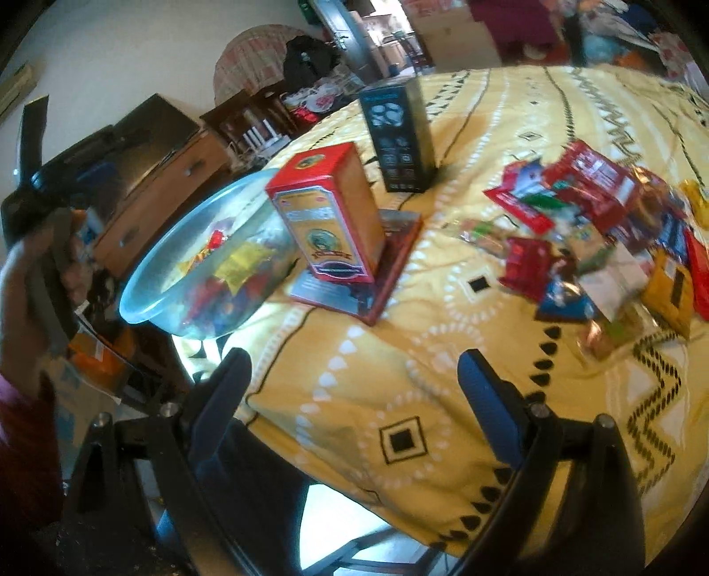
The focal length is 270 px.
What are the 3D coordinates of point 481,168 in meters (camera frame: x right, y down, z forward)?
(0.217, -0.187, 0.386)

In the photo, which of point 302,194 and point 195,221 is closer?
point 302,194

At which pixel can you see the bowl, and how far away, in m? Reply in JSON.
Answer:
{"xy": [177, 266], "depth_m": 0.498}

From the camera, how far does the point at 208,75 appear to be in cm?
131.8

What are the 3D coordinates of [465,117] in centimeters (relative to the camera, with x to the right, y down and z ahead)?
(28.7, -40.4, 54.0)

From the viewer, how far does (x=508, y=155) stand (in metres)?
0.382

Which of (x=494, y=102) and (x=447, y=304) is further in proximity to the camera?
(x=494, y=102)

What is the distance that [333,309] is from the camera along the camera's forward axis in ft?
1.031

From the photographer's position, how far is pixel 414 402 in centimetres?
21.3

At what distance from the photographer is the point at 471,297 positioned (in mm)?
263

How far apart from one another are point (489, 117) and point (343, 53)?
6.567 ft

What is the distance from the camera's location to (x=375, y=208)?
0.311 metres

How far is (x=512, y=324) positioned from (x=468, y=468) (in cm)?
13.7

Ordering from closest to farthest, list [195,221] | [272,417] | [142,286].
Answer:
[272,417], [142,286], [195,221]

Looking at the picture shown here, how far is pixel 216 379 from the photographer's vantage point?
0.271 ft

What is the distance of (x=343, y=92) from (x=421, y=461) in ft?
7.331

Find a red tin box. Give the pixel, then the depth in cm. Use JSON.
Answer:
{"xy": [328, 217], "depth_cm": 25.3}

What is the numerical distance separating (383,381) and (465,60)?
1.746m

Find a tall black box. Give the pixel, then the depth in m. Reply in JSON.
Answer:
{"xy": [396, 137], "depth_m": 0.366}

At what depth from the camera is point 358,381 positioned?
241 millimetres
